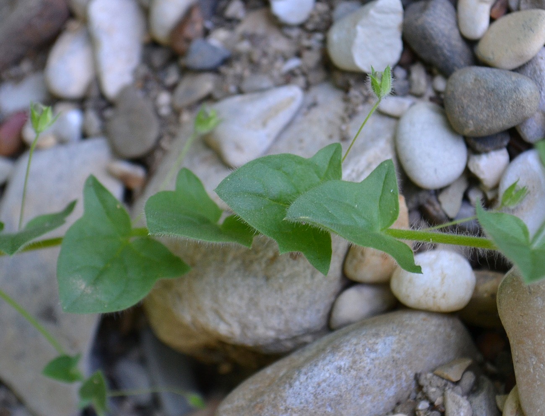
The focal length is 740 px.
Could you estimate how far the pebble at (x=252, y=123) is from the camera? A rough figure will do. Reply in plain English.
Roughly 15 cm from the viewpoint.

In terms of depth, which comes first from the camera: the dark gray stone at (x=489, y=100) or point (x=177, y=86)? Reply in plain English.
The dark gray stone at (x=489, y=100) is nearer.

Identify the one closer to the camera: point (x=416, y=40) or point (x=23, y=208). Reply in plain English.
Pretty sure it's point (x=416, y=40).

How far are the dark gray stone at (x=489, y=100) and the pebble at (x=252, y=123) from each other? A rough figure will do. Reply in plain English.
5 cm

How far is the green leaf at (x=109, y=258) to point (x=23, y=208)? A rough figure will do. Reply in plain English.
Close to 4 cm.

